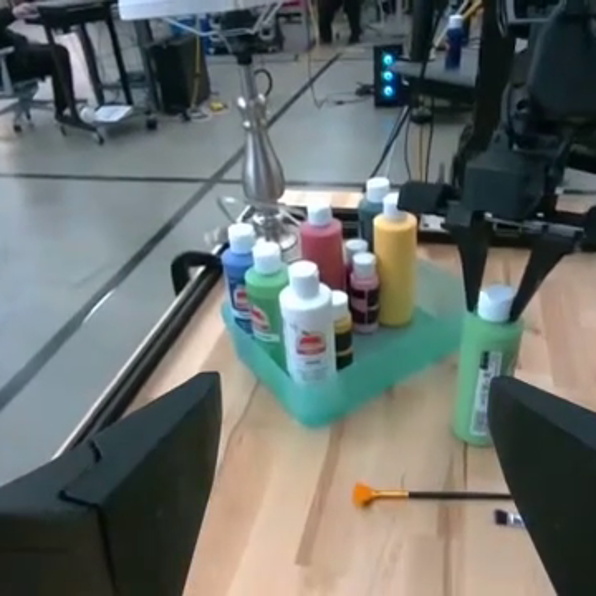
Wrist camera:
Query: Tell me the sideways offset of the green bottle at (492, 333) relative to the end effector.
1: 13.6 cm to the right
2: 13.6 cm to the left
Result: 1
Query: How far do the fingertips need to slide left or right to match up with the translucent green tray at (396, 353)?
1: 7.2 cm to the left
2: 7.2 cm to the right
Result: 2
Query: How much farther forward along the tool axis is the green bottle at (492, 333) than the fingertips?
1: 13.9 cm
2: 138.0 cm
3: 29.9 cm
4: 64.2 cm
Result: 3
